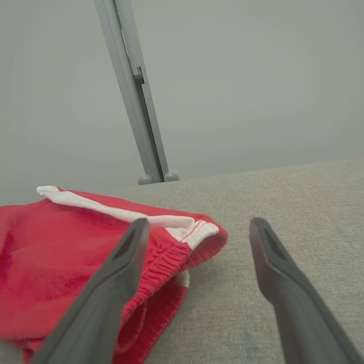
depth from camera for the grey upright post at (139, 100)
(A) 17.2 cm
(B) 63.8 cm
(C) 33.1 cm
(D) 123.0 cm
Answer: (B) 63.8 cm
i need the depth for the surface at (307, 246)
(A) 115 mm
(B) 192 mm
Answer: (B) 192 mm
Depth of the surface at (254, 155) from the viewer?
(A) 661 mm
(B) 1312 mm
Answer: (A) 661 mm
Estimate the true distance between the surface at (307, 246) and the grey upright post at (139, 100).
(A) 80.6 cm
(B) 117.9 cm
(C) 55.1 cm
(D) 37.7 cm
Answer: (C) 55.1 cm
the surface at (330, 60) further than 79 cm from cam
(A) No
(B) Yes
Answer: (A) No
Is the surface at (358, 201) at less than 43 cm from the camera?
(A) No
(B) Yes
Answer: (B) Yes
